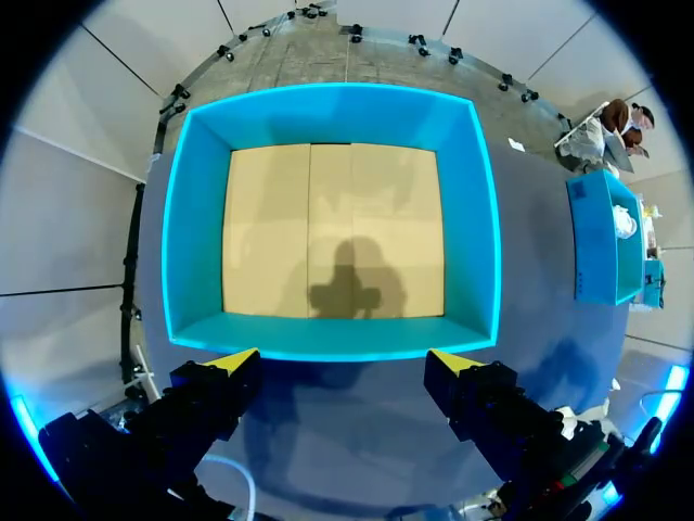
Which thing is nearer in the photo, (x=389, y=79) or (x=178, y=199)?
(x=178, y=199)

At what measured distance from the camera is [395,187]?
0.338 meters

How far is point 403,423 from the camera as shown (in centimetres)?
34.2

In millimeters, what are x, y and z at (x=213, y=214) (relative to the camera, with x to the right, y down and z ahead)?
(-202, -79, 304)

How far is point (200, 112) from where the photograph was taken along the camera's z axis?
0.685 feet

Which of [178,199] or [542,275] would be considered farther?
[542,275]

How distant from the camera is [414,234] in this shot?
0.339m

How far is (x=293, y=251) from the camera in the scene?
33.7cm

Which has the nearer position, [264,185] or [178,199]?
[178,199]

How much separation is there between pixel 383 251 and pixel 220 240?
0.852 ft

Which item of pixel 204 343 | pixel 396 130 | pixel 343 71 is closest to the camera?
pixel 204 343

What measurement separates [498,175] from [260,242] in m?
0.446

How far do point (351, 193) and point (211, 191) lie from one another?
0.217m

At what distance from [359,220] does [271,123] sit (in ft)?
0.652

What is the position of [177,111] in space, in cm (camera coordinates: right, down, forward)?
(-128.4, -118.3, 109.1)

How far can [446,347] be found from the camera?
203mm

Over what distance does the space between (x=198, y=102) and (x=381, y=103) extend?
5.667ft

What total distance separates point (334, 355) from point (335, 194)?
0.235m

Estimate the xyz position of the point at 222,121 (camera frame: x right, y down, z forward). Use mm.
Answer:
(-174, -206, 244)

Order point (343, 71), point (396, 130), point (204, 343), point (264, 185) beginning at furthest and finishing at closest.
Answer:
1. point (343, 71)
2. point (264, 185)
3. point (396, 130)
4. point (204, 343)

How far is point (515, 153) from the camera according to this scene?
34.6cm

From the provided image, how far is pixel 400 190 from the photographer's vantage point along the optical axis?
1.111 feet

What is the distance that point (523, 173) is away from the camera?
0.345m
